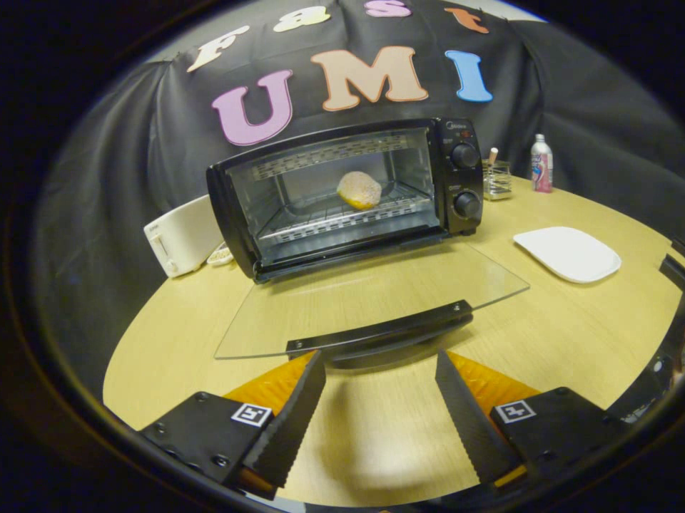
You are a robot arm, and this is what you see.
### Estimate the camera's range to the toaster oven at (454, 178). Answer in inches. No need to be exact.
10

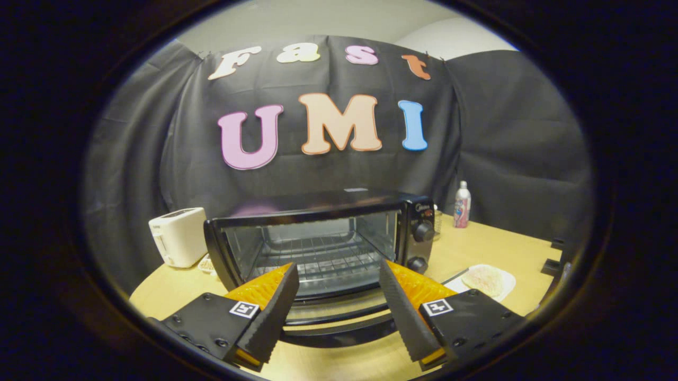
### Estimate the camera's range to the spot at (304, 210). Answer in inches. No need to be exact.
8

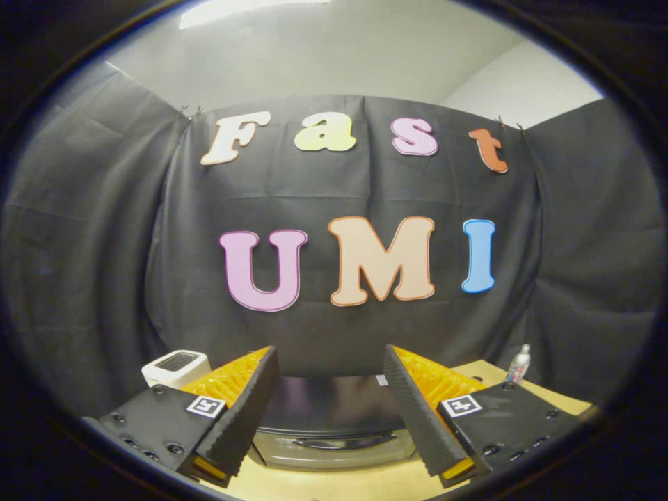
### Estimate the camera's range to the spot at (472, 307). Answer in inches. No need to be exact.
27

